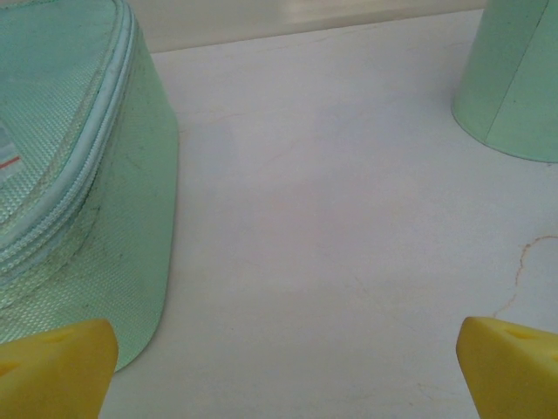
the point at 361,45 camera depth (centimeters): 33.9
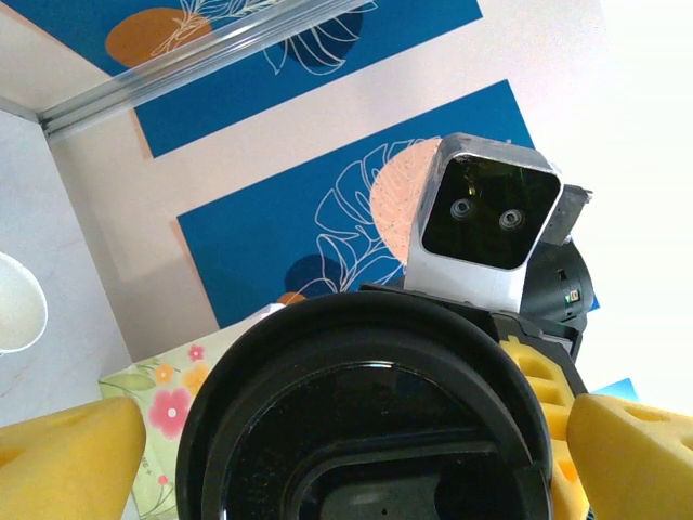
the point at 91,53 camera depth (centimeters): 63.9
